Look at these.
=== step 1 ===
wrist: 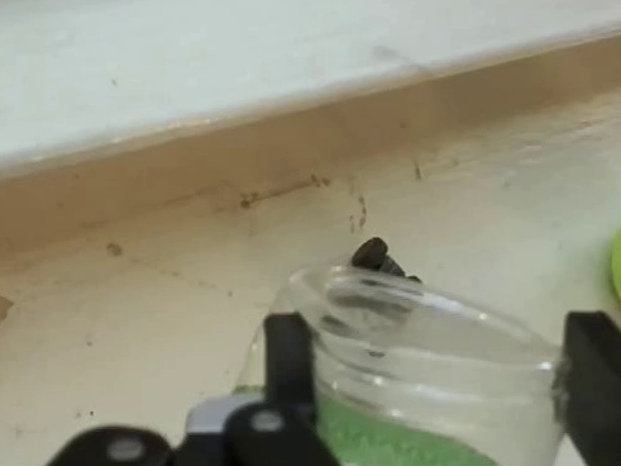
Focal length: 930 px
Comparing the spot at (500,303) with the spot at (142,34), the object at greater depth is the spot at (500,303).
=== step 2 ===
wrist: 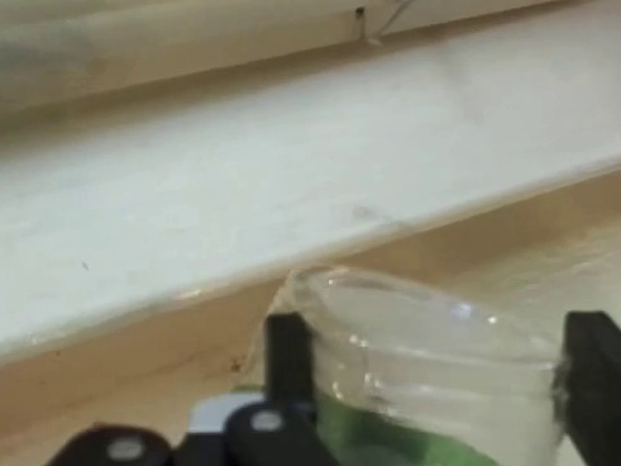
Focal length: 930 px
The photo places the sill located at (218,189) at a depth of 9.3 in.
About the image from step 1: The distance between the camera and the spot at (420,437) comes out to 6.3 in.
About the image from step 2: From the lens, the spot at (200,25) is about 8.6 in away.
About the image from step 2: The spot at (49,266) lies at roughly 8.1 in from the camera.
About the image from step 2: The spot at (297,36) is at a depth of 10.1 in.
